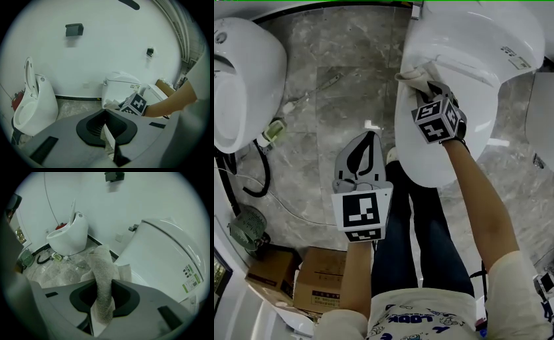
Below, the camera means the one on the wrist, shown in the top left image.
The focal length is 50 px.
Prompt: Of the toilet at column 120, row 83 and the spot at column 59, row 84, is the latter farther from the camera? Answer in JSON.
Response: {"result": true}

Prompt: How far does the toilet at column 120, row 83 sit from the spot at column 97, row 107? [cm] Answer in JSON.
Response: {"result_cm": 65.9}

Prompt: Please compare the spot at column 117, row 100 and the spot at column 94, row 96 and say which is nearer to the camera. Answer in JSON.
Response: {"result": "spot at column 117, row 100"}

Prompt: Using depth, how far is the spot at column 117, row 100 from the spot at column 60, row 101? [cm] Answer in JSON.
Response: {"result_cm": 104.7}

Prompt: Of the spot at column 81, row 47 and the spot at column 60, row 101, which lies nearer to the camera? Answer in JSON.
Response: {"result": "spot at column 81, row 47"}

